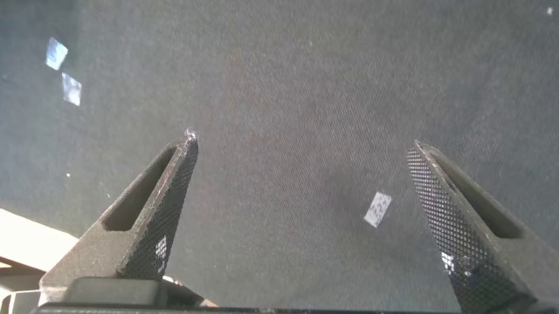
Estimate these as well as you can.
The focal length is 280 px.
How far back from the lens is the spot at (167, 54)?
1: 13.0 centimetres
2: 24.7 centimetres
2
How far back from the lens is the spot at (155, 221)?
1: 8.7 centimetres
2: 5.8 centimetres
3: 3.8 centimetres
1
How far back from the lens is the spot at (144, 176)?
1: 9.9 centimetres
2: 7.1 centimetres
1
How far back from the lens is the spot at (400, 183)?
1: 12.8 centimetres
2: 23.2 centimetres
2
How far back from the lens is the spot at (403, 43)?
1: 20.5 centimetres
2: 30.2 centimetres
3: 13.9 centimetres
1
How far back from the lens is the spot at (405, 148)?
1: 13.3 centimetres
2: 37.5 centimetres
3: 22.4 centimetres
3
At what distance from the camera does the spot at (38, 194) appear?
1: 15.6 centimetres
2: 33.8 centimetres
2
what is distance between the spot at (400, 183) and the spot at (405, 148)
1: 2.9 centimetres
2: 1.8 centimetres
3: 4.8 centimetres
1
